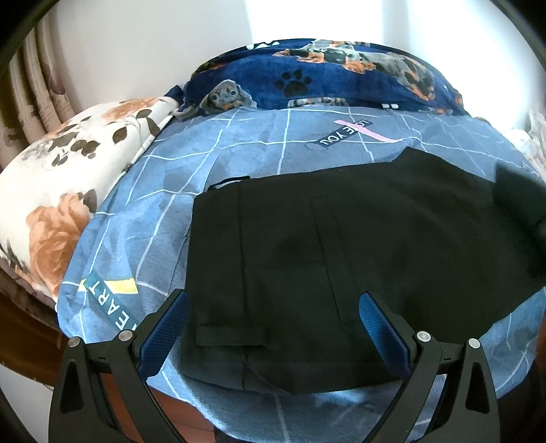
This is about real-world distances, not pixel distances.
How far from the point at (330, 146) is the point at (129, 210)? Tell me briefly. Roughly 298 millimeters.
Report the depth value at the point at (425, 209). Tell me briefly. It's 173 millimeters away.
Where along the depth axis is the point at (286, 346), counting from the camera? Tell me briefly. Close to 119 millimeters.
